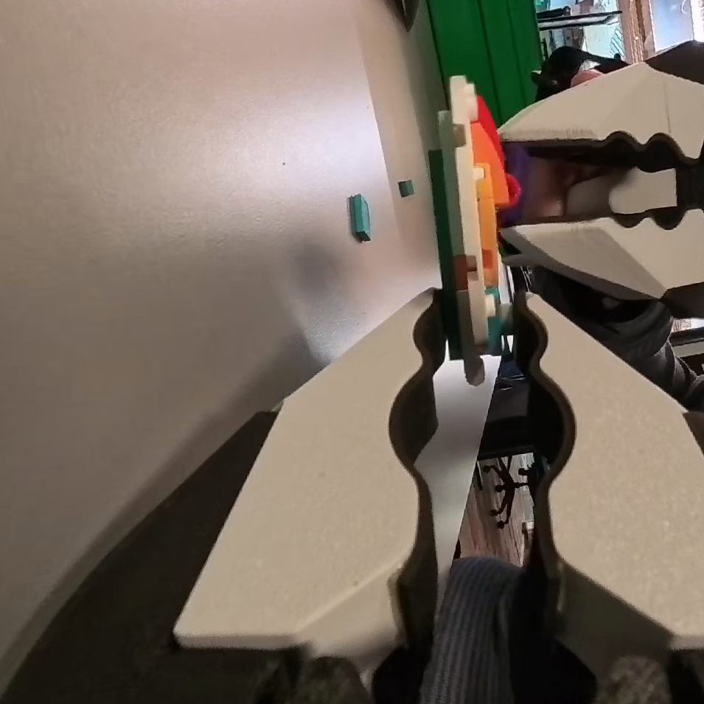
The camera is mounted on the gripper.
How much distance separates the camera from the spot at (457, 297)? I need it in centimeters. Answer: Looks like 11.9 centimeters.
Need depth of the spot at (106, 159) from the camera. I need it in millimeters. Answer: It's about 107 millimeters away.
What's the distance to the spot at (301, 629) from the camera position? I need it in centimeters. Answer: 6.7 centimeters from the camera.
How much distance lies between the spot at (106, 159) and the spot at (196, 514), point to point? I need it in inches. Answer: I get 2.3 inches.
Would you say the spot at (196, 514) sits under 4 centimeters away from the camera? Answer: No.
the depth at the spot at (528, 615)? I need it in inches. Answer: Close to 8.6 inches.
